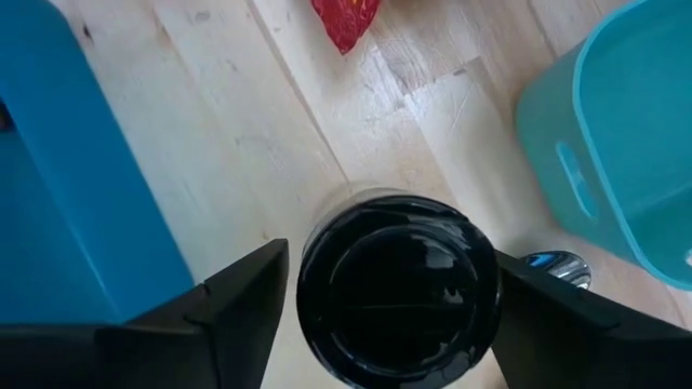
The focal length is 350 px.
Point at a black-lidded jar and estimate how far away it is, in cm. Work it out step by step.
Position in the image: (400, 287)
Edges: (297, 289), (500, 289)
Size in the image = 500 - 297 = 203 px
Physical size ~ 4.5 cm
Depth = focal length * physical size / size in the image = 350 * 4.5 / 203 = 7.8 cm
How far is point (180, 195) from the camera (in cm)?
17.2
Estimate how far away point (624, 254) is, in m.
0.128
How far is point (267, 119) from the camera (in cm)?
17.1
